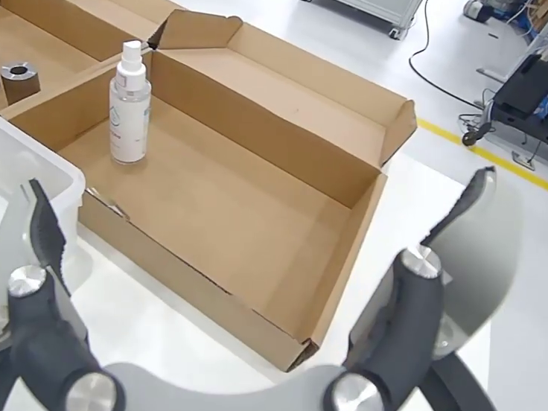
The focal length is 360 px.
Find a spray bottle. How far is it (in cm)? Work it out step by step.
Pixel: (131, 88)
Edges: (109, 102), (150, 102)
Size in the image = 150 - 109 = 41 px
Real size ≈ 3.8 cm
Depth = focal length · real size / size in the image = 360 · 3.8 / 41 = 33.4 cm
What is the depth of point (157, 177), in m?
0.397
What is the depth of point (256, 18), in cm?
229.4
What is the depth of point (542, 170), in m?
1.718
